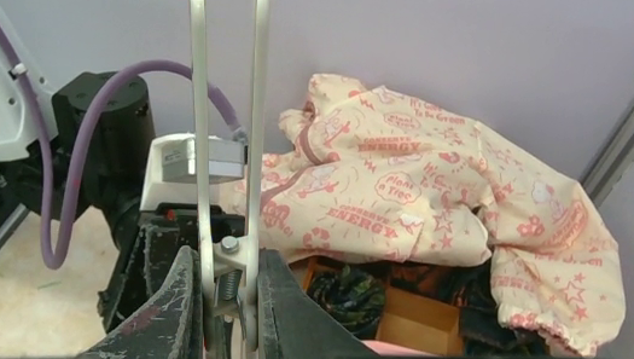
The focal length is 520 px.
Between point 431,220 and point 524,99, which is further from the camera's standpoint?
point 524,99

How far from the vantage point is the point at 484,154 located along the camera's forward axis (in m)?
0.632

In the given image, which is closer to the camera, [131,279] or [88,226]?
[131,279]

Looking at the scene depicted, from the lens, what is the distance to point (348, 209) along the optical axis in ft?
1.798

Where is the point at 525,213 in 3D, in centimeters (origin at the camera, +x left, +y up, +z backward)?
(-23.1, -3.8, -61.4)

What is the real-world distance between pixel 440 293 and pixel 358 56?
320mm

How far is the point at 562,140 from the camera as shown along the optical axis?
744 millimetres

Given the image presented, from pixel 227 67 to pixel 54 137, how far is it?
0.379m

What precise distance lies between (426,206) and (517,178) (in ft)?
0.488

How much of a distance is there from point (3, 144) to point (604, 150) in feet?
2.351

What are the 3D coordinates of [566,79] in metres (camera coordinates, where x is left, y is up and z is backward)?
(-0.307, 0.124, -0.686)

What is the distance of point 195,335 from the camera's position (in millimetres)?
97

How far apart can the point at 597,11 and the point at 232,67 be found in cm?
45.1

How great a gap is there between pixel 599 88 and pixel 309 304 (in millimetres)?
695

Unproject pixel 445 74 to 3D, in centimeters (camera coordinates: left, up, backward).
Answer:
(-16.4, 13.7, -70.5)

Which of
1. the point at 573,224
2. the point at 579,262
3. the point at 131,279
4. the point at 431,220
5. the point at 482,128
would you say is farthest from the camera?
the point at 482,128

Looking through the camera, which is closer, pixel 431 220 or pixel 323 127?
pixel 431 220

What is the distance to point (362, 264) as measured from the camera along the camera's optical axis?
0.598m

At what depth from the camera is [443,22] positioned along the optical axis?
0.660 m

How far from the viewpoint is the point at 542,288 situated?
0.585m

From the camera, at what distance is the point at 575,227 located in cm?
63.0

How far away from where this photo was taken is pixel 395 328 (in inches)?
23.69

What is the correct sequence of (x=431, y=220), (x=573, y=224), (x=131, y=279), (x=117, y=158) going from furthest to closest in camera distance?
(x=573, y=224) > (x=431, y=220) > (x=117, y=158) > (x=131, y=279)
